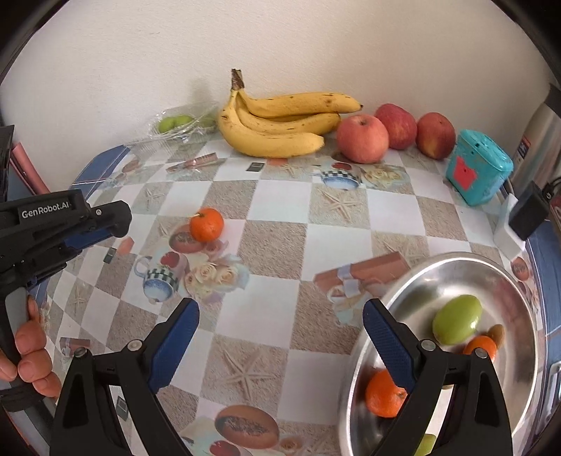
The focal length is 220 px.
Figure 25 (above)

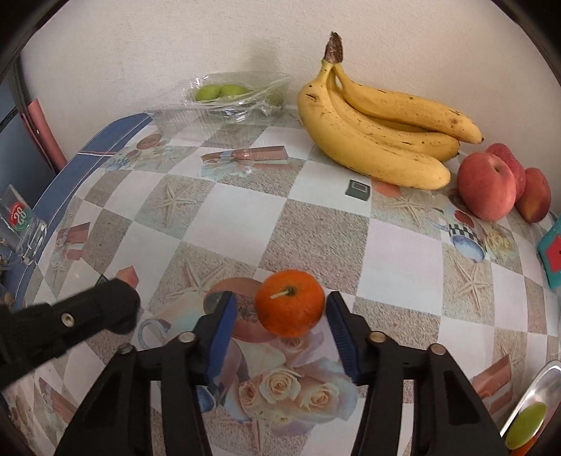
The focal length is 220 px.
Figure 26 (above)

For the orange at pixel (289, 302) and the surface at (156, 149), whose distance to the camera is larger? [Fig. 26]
The surface at (156, 149).
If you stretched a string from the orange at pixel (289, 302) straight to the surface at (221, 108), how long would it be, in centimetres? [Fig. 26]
18.9 cm.
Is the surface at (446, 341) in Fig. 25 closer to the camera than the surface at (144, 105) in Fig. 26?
Yes.
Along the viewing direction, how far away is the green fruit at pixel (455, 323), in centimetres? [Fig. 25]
11.4 cm.
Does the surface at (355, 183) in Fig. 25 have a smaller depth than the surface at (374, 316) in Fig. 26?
No.
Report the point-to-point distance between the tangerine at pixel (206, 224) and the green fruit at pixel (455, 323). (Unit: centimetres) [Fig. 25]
23.7 cm.
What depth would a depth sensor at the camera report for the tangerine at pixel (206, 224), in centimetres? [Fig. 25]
20.0 cm.
